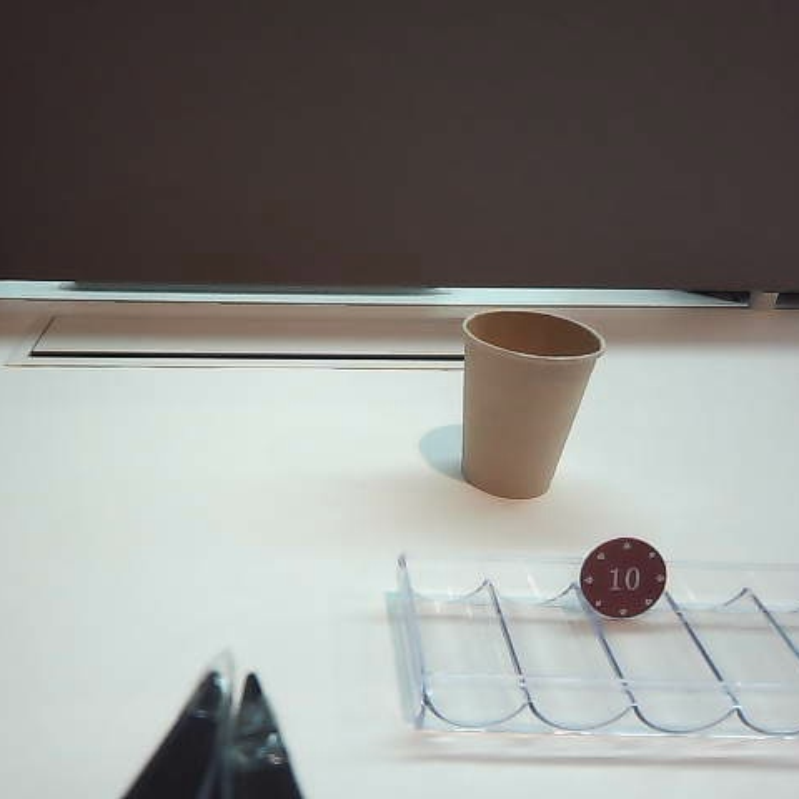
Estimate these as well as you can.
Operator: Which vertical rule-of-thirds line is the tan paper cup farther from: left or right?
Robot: Left
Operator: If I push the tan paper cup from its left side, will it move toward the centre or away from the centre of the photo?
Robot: Away from the centre
